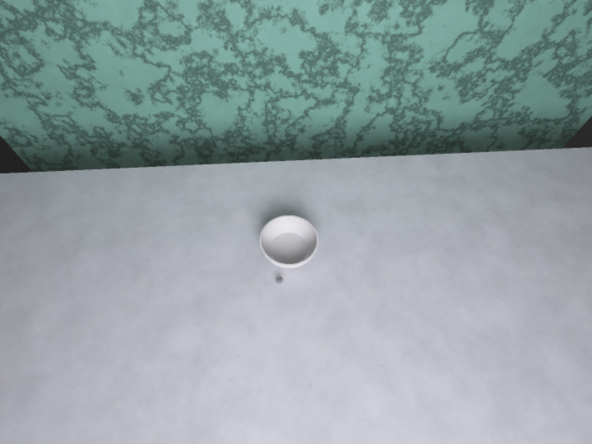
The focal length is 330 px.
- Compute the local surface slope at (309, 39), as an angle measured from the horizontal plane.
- Approx. 90°.
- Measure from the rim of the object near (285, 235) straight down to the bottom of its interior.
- Approx. 3.4 centimetres.
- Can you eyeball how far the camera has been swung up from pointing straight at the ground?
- Approx. 34°.
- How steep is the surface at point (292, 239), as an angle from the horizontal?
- Approx. 0°.
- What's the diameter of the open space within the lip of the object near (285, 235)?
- Approx. 10.3 centimetres.
